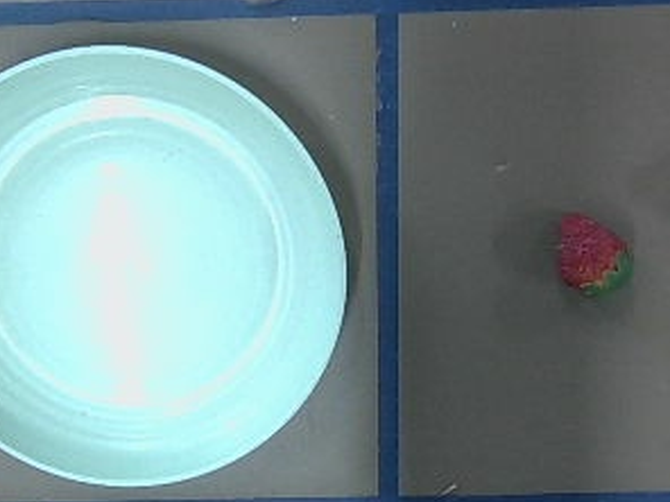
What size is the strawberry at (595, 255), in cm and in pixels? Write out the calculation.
Actual size ≈ 3.2 cm
Edges: (595, 220), (595, 295)
Size in the image = 295 − 220 = 75 px
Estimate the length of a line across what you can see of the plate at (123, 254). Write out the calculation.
Actual size ≈ 19.6 cm
Edges: (119, 46), (119, 485)
Size in the image = 485 − 46 = 439 px
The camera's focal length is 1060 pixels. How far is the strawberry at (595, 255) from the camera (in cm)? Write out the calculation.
Distance = focal length × actual size / size in the image = 1060 × 3.2 / 75 = 45.2 cm
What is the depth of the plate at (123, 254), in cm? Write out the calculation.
Distance = focal length × actual size / size in the image = 1060 × 19.6 / 439 = 47.3 cm
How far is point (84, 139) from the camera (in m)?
0.46
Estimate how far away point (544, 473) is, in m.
0.50
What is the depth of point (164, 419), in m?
0.49
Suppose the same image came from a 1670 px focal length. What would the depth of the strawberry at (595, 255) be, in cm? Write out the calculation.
Distance = focal length × actual size / size in the image = 1670 × 3.2 / 75 = 71.3 cm
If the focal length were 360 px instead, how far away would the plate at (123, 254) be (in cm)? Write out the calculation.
Distance = focal length × actual size / size in the image = 360 × 19.6 / 439 = 16.1 cm
